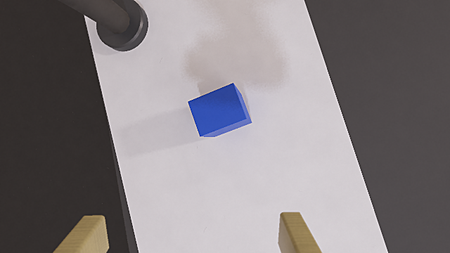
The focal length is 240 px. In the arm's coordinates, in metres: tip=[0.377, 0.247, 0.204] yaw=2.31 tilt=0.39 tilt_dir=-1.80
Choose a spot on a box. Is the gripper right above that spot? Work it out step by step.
Box: pixel (219, 112)
Where the gripper would land: (250, 165)
Gap right in the picture ≈ -0.029 m
Gap up in the picture ≈ 0.075 m
Picture right, in the arm's axes = (cos(yaw), sin(yaw)) = (cos(2.31), sin(2.31)) = (-0.674, 0.739)
Picture up, in the arm's axes = (-sin(yaw), cos(yaw)) = (-0.739, -0.674)
Move = gap right × picture right + gap up × picture up = -0.029 × (-0.674, 0.739) + 0.075 × (-0.739, -0.674) = (-0.036, -0.072) m
New position = tip + move = (0.377, 0.247) + (-0.036, -0.072) = (0.341, 0.175) m
Length of the move = √((-0.036)² + (-0.072)²) = 0.080 m
Lined up (within 0.02 m)? 0.080 ≥ 0.02, so no
